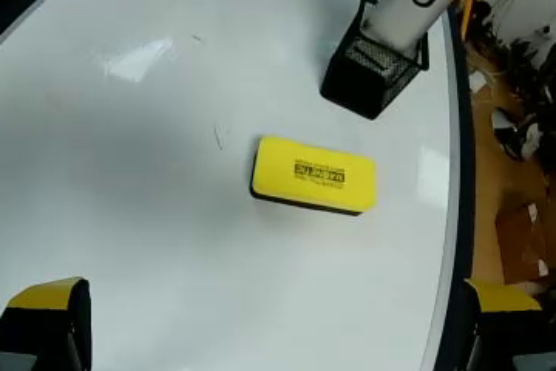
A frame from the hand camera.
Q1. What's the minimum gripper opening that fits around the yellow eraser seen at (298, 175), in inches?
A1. 2.1 inches

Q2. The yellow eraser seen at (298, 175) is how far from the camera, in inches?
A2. 10.8 inches

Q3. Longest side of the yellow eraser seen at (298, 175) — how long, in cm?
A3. 10.8 centimeters

